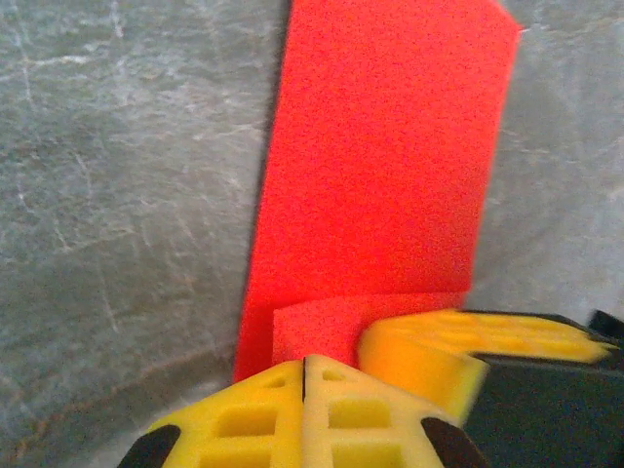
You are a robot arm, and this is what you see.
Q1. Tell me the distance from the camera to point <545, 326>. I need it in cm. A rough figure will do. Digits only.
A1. 12

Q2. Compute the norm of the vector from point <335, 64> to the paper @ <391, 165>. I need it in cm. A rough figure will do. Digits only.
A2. 3

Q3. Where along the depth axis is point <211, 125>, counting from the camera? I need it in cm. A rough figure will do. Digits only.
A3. 9

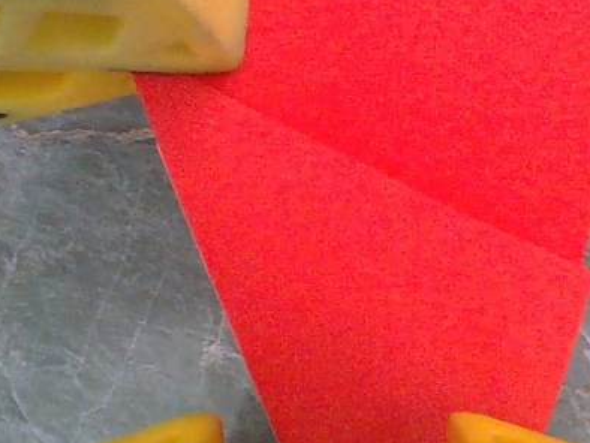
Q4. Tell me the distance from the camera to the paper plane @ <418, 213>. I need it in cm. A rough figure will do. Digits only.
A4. 12

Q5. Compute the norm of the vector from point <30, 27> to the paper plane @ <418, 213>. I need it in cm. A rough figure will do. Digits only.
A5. 8

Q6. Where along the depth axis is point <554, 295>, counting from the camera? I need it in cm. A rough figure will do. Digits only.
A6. 11

